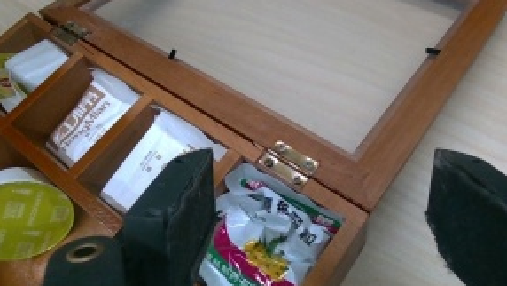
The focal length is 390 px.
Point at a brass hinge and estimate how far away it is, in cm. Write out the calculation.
Pixel: (284, 162)
Endpoints: (265, 151), (310, 176)
Span in the image = sqrt((310 - 265)^2 + (176 - 151)^2) = 51 px
True span ≈ 2.4 cm
Distance from the camera = focal length * true span / span in the image = 390 * 2.4 / 51 = 18.4 cm
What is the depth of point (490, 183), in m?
0.078
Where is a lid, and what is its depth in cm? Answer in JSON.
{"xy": [311, 34], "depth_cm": 27.7}
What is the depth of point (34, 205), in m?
0.208
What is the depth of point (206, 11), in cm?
30.5
